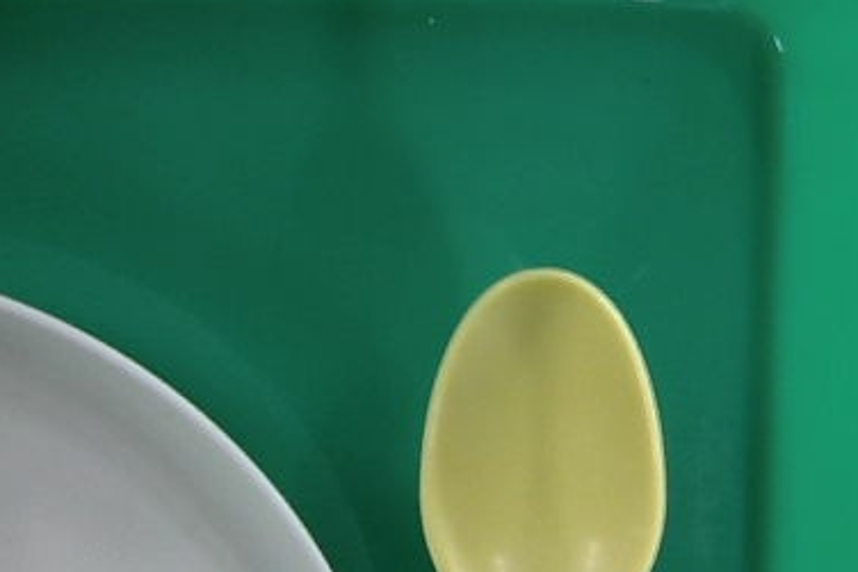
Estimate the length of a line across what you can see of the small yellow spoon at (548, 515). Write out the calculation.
Real size ≈ 3.4 cm
Endpoints: (421, 515), (665, 515)
Size in pixels = 665 − 421 = 244 px
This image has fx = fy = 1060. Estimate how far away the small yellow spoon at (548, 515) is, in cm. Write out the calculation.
Distance = focal length × real size / size in pixels = 1060 × 3.4 / 244 = 14.8 cm
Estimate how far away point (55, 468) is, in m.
0.170
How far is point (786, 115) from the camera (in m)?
0.186
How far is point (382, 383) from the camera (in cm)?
18.3
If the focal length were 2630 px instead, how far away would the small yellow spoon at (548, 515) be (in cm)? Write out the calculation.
Distance = focal length × real size / size in pixels = 2630 × 3.4 / 244 = 36.6 cm
